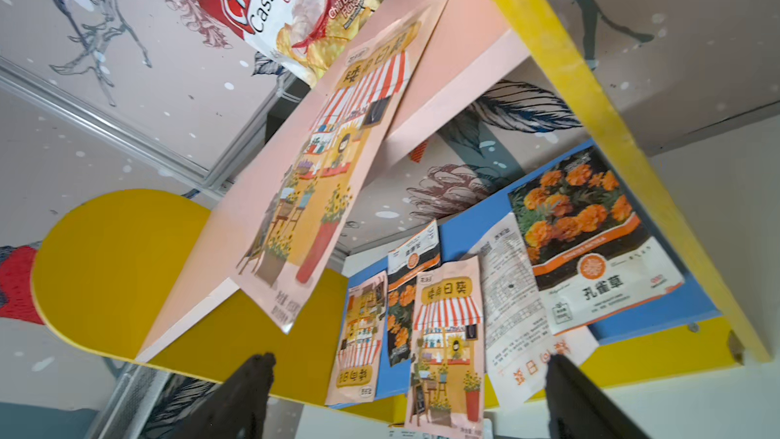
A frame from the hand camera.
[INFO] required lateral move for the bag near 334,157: left
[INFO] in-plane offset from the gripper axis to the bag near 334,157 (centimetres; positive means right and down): (-3.7, -2.2)
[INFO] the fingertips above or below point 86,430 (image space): above
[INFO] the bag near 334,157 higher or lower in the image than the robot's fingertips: higher
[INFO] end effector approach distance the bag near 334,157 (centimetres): 9.6
